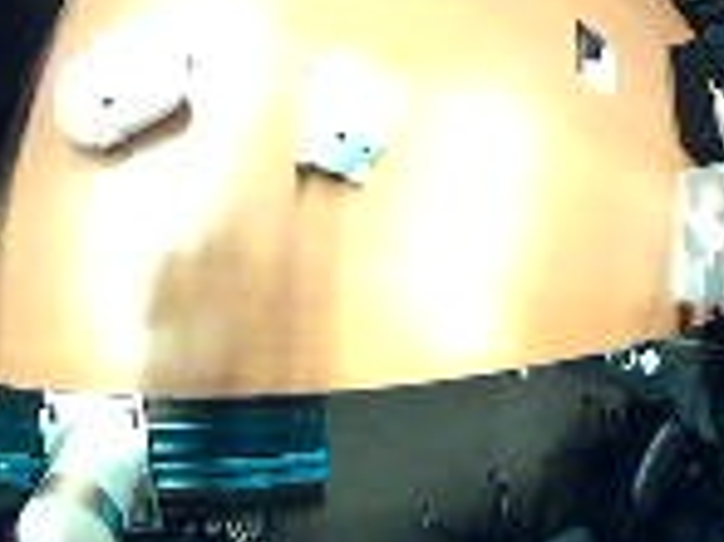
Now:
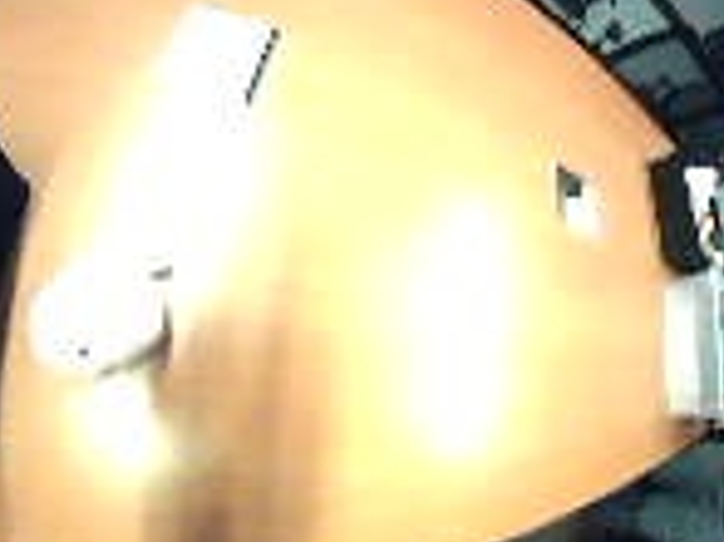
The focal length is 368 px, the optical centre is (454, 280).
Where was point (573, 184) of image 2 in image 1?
[594, 47]
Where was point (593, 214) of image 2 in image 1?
[612, 78]
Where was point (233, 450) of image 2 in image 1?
[246, 239]
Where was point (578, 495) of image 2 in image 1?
[582, 343]
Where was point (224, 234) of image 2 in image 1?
[248, 35]
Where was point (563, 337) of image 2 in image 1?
[576, 185]
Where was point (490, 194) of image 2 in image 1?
[509, 34]
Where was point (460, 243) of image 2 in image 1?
[478, 72]
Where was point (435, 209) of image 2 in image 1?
[455, 37]
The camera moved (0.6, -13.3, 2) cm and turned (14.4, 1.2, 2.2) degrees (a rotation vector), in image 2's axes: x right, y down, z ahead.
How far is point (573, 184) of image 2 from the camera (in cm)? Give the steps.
In image 1: (594, 47)
Lens distortion: too large to triangulate
Depth: about 86.7 cm
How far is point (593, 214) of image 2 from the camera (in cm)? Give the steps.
In image 1: (612, 78)
Lens distortion: too large to triangulate
Depth: about 90.1 cm
